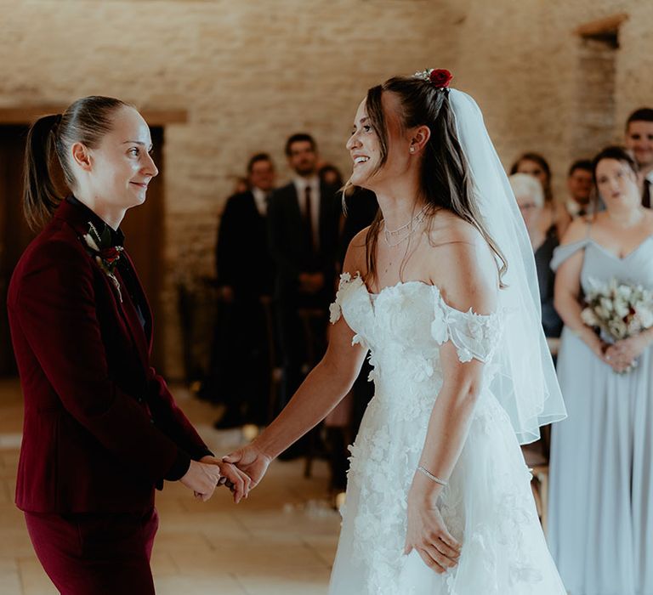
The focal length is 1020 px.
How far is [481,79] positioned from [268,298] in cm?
371

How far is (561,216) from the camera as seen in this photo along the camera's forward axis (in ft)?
22.3

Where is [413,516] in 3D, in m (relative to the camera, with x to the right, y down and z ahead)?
(0.18, 0.46, 2.13)

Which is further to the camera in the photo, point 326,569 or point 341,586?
point 326,569

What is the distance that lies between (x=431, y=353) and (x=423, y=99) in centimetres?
55

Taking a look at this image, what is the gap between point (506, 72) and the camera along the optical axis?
29.0 feet

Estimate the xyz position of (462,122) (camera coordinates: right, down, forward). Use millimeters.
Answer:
(307, -396, 2320)

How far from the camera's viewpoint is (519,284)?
2525 mm

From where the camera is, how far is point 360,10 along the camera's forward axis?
1027 cm

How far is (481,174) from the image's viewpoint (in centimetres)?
243

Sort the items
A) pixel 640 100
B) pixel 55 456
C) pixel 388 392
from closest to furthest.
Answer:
pixel 55 456 < pixel 388 392 < pixel 640 100

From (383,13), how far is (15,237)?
14.1 ft

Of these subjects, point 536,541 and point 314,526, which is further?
point 314,526

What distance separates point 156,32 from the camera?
32.7ft

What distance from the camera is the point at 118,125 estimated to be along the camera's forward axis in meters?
2.09

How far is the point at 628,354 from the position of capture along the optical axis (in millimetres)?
4051

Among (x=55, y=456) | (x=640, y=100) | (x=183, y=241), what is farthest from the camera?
(x=183, y=241)

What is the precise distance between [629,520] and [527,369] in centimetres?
179

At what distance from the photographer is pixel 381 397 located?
2.37 m

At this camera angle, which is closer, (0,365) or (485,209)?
(485,209)

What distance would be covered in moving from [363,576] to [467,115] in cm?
109

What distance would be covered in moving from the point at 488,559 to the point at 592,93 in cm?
609

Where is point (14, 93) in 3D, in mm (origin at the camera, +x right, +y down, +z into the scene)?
(-3006, -1965, 9875)
